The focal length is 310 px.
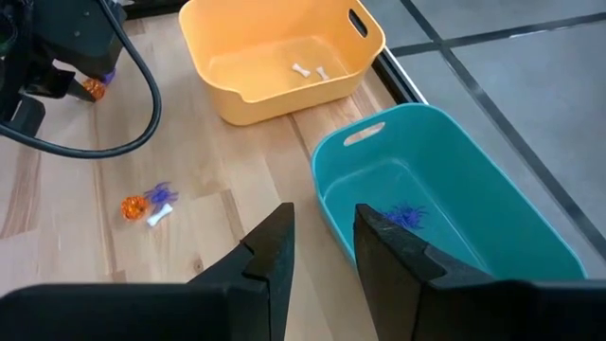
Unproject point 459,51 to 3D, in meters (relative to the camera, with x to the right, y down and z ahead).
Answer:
(0.918, -0.677, 1.747)

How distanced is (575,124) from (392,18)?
1128 millimetres

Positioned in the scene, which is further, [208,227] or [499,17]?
[499,17]

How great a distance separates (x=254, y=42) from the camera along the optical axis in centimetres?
40.3

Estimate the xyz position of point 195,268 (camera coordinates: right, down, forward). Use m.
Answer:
(-0.094, 0.089, 0.275)

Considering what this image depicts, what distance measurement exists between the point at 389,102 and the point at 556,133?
1.60m

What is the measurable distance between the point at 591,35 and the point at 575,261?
253.4 cm

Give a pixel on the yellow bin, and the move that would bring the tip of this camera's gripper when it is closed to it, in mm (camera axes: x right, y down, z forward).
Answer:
[238, 98], offset (-70, -86, 185)

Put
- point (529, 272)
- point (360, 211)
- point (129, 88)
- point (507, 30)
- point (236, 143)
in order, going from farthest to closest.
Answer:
1. point (507, 30)
2. point (129, 88)
3. point (236, 143)
4. point (529, 272)
5. point (360, 211)

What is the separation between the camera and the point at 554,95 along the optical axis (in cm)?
163.1

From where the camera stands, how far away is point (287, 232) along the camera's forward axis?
0.08 m

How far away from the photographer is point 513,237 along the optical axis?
26.1cm

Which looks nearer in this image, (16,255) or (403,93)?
(16,255)

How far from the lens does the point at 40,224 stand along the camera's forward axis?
282mm

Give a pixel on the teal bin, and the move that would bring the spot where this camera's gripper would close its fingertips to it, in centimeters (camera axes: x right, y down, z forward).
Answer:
(526, 205), offset (17.3, 1.0, 13.6)

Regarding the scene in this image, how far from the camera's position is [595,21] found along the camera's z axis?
2002mm

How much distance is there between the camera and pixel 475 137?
1447mm

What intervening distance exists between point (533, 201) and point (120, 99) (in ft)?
5.08

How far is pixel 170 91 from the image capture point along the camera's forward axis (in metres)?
0.37
